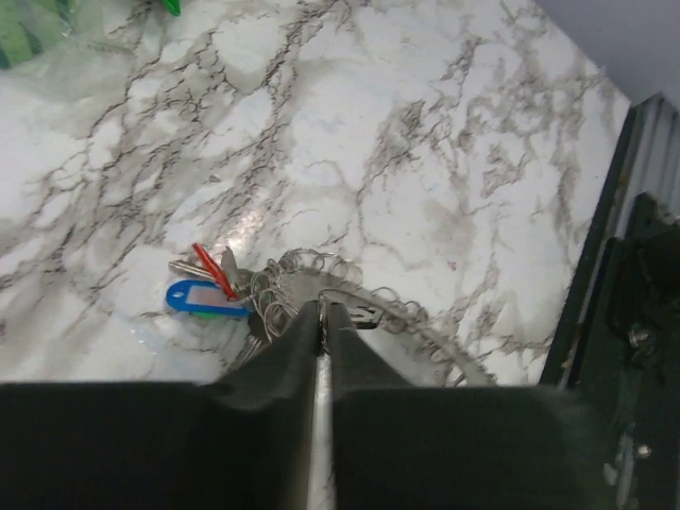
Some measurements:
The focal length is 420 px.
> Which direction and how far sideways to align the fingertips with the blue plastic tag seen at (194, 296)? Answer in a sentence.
To line the gripper up with the blue plastic tag seen at (194, 296), it needs to move 7.4 cm to the left.
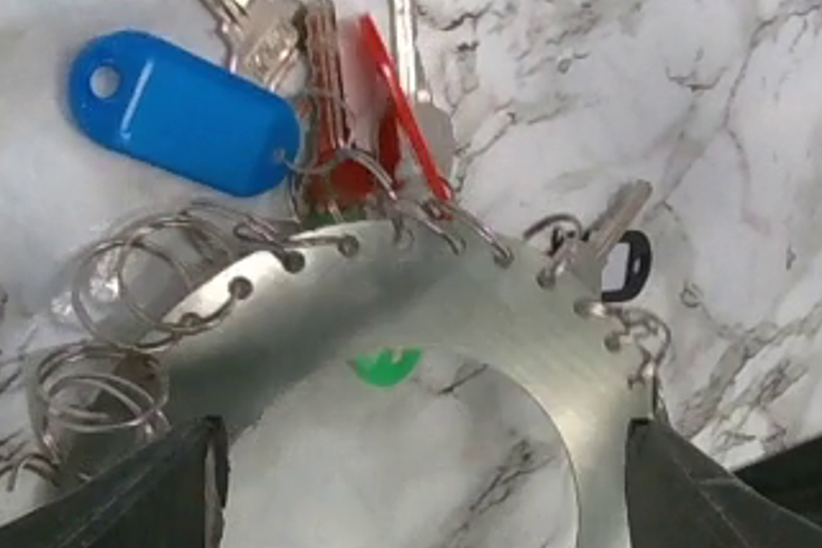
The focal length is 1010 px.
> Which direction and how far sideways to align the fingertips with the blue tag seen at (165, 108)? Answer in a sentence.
To line the gripper up with the blue tag seen at (165, 108), it needs to move 4.9 cm to the left.
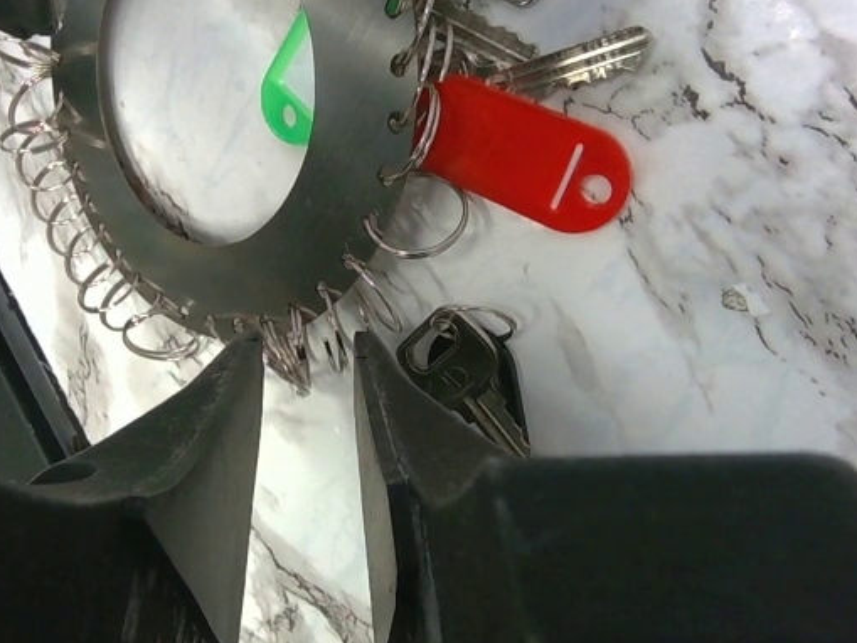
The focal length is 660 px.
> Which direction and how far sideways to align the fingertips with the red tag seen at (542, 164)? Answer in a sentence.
To line the gripper up with the red tag seen at (542, 164), it needs to move 4.9 cm to the right.
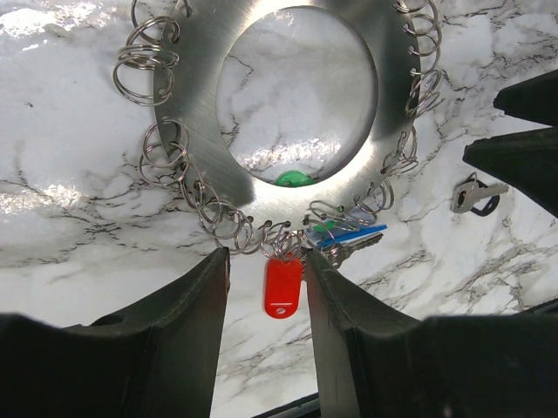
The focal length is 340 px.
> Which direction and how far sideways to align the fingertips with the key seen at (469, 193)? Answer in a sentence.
To line the gripper up with the key seen at (469, 193), it needs to move 14.4 cm to the right.
